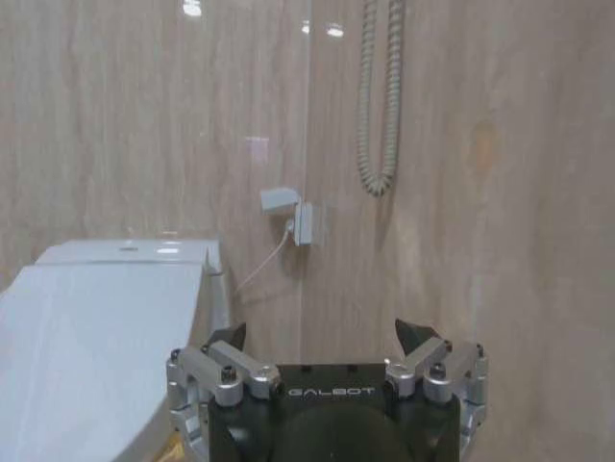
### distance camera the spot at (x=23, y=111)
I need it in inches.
27.1in

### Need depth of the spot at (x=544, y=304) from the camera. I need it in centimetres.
17.1cm

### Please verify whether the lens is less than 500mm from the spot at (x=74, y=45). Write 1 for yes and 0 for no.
0

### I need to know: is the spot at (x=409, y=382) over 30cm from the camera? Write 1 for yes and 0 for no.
0

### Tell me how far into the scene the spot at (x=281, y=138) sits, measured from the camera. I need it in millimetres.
798mm

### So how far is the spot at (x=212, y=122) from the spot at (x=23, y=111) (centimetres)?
41.0cm

